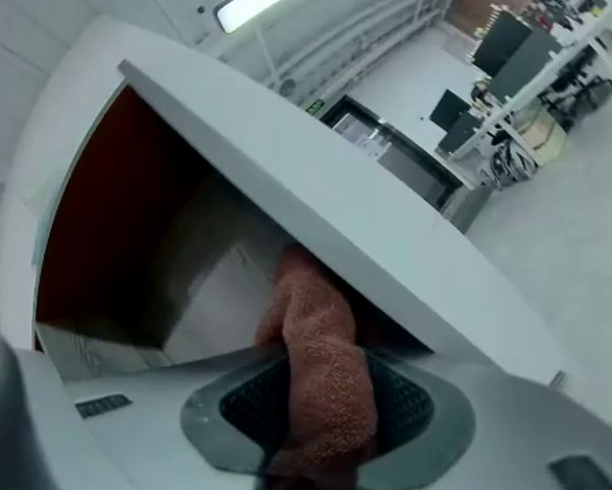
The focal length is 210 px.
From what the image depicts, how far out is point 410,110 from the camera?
2.78 meters

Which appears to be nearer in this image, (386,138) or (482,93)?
(482,93)

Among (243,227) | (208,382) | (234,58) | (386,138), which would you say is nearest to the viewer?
(208,382)

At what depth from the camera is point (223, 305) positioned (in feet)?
0.70

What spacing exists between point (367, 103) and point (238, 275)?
374.0 cm

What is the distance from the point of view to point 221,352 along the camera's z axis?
0.699 ft

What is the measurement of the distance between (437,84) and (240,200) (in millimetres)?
4330

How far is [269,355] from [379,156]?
3.49 m

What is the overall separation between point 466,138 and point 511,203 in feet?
3.50

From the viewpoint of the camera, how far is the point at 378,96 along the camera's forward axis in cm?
286.1

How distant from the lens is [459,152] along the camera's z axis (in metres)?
2.48

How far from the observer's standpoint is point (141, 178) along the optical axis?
0.16 meters

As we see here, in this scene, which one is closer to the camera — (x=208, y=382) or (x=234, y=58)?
(x=208, y=382)

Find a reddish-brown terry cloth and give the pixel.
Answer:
[321, 368]

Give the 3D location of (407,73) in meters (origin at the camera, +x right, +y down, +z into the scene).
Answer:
(1.700, -3.021, 2.719)

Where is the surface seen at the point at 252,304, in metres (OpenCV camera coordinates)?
(-0.055, 0.061, 0.207)

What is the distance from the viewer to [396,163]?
298.6cm

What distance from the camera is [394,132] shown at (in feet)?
9.52
